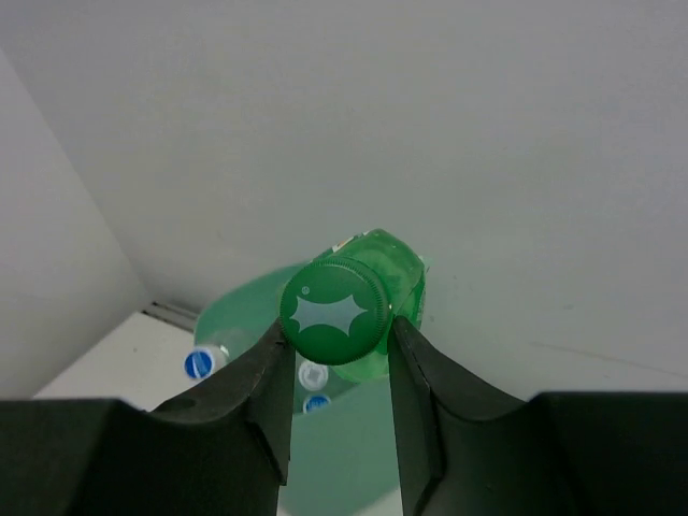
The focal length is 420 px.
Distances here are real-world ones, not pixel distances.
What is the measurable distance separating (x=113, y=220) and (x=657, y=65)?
0.982 m

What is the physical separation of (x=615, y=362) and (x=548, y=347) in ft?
0.231

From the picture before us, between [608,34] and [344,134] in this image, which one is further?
[344,134]

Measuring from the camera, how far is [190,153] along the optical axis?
0.652m

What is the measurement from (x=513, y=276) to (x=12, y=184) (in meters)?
0.895

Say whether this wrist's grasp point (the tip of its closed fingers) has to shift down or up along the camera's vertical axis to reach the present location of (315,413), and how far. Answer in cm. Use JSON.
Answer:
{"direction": "down", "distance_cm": 10.8}

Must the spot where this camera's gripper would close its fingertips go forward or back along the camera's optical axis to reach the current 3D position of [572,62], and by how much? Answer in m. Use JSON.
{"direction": "forward", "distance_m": 0.185}

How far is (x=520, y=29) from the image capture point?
339mm

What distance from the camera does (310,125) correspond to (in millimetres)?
505

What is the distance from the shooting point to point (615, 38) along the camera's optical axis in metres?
0.312

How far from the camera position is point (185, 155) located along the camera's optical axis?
2.172 feet

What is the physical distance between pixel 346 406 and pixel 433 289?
0.228 m

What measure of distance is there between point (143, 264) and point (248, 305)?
58.0 cm

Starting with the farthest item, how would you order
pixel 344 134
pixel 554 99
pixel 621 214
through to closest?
pixel 344 134
pixel 621 214
pixel 554 99

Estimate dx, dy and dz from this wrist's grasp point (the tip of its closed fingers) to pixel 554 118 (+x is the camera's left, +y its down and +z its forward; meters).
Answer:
(-0.178, -0.147, 0.216)

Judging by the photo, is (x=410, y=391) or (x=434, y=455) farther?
(x=410, y=391)

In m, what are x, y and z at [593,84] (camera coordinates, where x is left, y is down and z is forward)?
(-0.194, -0.143, 0.335)

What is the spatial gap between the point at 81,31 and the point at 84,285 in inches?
21.29

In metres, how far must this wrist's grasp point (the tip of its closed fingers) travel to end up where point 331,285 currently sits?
0.033

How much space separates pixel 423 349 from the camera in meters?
0.107

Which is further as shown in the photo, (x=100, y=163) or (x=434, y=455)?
(x=100, y=163)

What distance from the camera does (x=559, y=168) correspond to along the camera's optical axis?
1.266ft

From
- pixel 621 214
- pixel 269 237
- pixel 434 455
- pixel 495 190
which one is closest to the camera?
pixel 434 455

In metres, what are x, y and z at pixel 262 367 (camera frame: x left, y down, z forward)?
(0.020, 0.024, 0.096)

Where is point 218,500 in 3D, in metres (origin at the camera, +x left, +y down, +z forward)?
(0.020, 0.035, 0.062)

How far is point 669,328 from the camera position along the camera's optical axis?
0.419 meters

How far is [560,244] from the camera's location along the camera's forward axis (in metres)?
0.428
